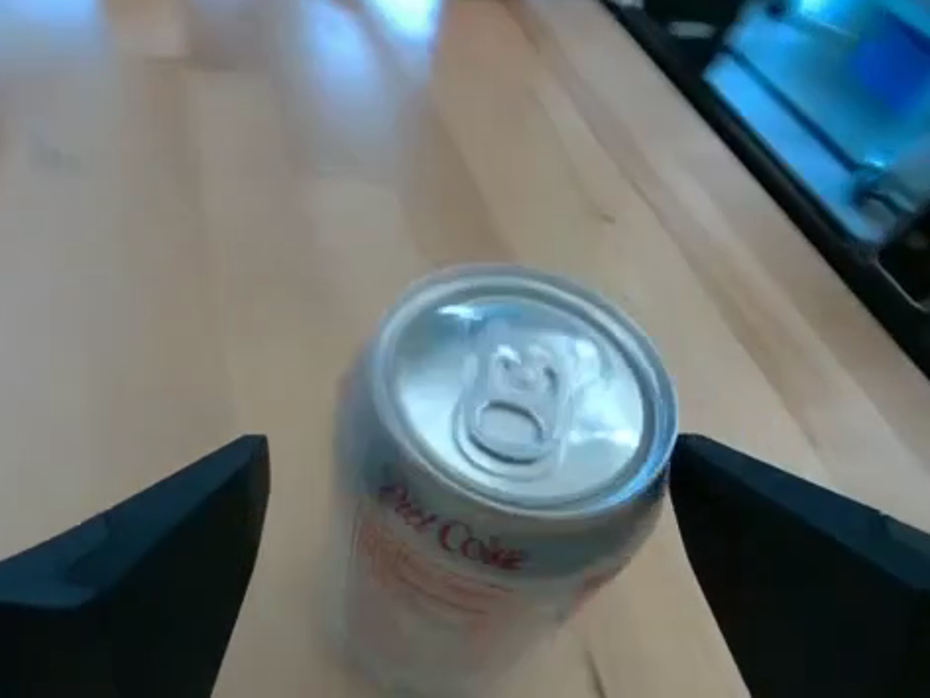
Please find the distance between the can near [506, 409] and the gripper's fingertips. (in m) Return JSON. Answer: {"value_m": 0.014}
